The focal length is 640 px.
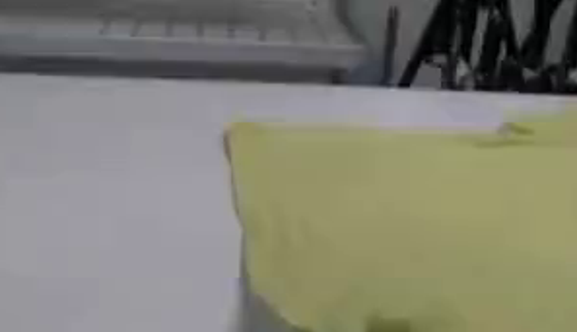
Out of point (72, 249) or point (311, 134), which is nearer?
point (72, 249)

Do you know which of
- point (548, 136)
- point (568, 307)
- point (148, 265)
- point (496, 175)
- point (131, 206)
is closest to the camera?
point (568, 307)

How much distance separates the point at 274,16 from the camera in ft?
4.450

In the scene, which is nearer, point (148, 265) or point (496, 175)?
point (148, 265)

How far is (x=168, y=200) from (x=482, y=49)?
3.092 ft

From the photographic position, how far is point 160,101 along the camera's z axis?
0.650 m

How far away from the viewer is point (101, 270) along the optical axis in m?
0.372

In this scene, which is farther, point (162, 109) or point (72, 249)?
point (162, 109)

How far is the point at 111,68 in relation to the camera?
57.05 inches

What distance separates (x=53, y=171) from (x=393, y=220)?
0.840 ft

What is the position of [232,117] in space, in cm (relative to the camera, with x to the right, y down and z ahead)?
(-5.3, -4.6, 62.1)

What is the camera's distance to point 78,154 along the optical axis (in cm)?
52.2

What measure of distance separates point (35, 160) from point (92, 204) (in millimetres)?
91

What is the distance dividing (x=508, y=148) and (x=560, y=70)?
2.946 feet

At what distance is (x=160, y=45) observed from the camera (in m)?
1.141

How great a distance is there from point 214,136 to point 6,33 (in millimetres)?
715

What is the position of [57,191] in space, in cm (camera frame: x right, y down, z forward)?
(-16.3, 1.8, 45.9)

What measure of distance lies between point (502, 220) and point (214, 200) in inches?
7.97

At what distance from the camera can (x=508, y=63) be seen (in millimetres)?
1341

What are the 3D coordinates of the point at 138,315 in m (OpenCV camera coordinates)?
(-0.078, 0.079, 0.335)

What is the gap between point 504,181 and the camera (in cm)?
50.1

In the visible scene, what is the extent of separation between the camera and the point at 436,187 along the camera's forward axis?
1.581ft

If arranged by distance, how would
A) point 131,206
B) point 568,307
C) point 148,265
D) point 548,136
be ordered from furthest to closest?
point 548,136
point 131,206
point 148,265
point 568,307
